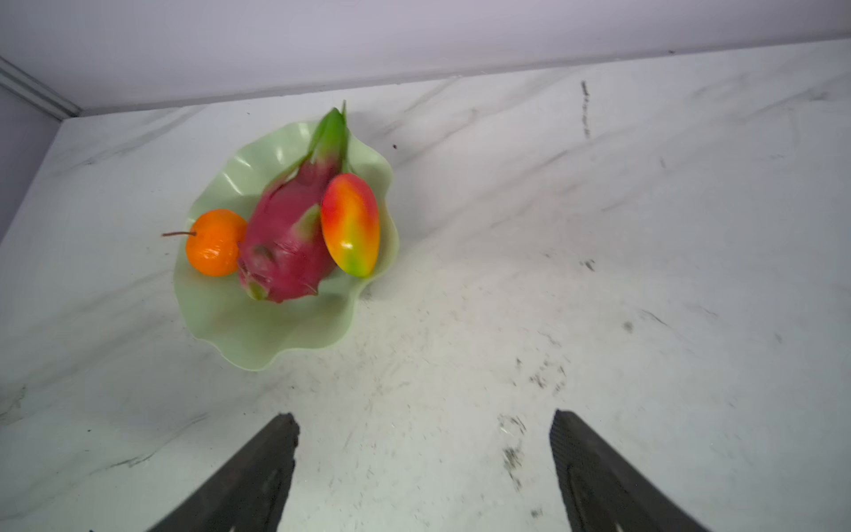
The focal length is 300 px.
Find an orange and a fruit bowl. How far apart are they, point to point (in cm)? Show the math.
Orange: pixel (216, 231), depth: about 27.2 cm
Fruit bowl: pixel (252, 329), depth: about 27.5 cm
Gap in the image plane: about 9.0 cm
Depth gap = 27.5 - 27.2 = 0.3 cm
Straight-line distance = sqrt(gap in the image plane^2 + depth gap^2) = sqrt(9.0^2 + 0.3^2) = 9.0 cm
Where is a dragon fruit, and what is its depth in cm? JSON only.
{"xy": [285, 261], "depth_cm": 24.6}
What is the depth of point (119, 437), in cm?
31.7
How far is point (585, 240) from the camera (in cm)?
27.9
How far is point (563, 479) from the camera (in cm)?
8.7
